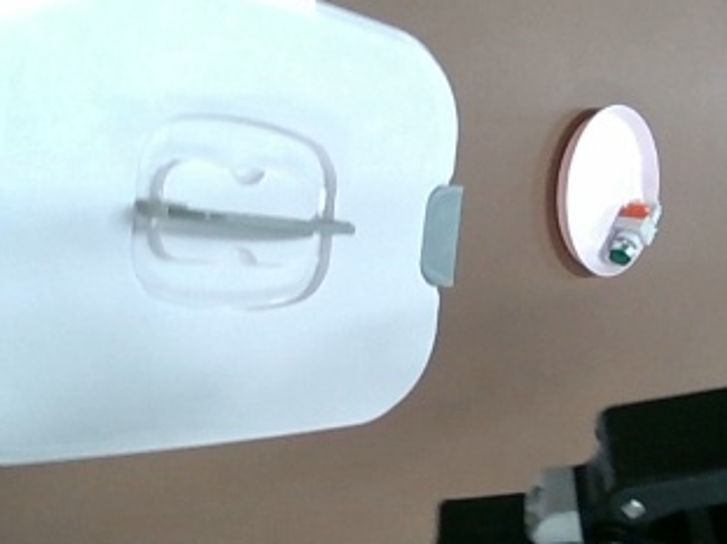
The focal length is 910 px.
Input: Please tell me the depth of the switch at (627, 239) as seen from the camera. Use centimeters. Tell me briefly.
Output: Looking through the camera, the switch at (627, 239) is about 96.8 cm away.
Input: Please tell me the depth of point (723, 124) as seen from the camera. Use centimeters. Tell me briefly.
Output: Looking through the camera, point (723, 124) is about 113.7 cm away.
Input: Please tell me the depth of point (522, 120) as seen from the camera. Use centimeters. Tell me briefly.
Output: Looking through the camera, point (522, 120) is about 85.0 cm away.
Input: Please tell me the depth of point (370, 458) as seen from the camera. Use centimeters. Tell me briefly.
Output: Looking through the camera, point (370, 458) is about 76.6 cm away.
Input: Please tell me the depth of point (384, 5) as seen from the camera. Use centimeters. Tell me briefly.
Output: Looking through the camera, point (384, 5) is about 71.5 cm away.
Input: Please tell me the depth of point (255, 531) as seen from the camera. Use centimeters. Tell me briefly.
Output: Looking through the camera, point (255, 531) is about 68.9 cm away.
